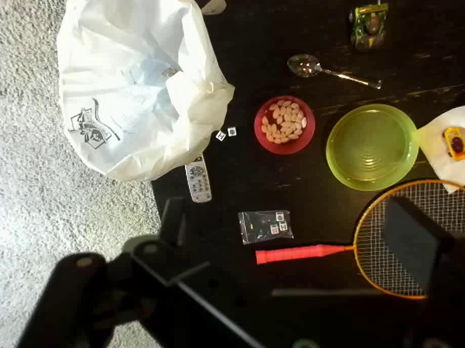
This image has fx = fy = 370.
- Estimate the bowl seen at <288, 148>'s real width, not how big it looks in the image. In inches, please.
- 5.0 in
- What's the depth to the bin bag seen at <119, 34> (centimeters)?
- 51.7 cm
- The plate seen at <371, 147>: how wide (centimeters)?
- 18.7 cm
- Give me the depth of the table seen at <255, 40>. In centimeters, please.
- 74.8 cm
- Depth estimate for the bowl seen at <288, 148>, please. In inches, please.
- 31.6 in
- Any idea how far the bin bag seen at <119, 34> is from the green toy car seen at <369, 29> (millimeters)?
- 472 mm
